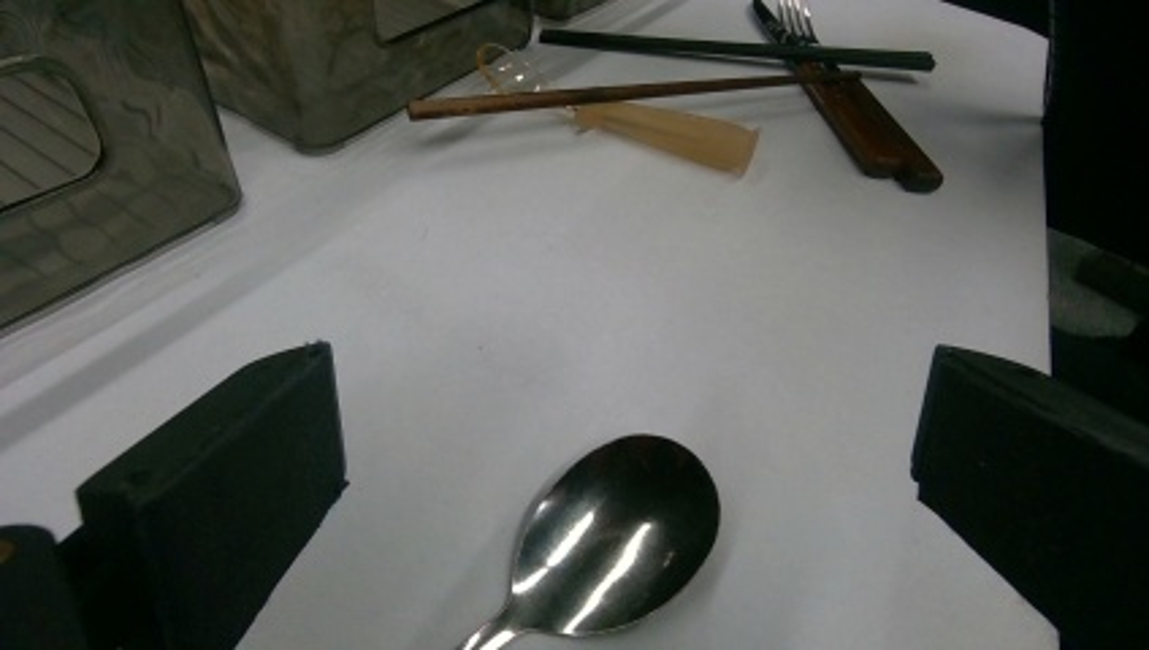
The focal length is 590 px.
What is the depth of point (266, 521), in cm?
6.7
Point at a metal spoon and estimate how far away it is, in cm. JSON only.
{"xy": [611, 532], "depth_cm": 13.5}
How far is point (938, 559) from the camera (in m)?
0.155
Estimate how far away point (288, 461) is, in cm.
7.1
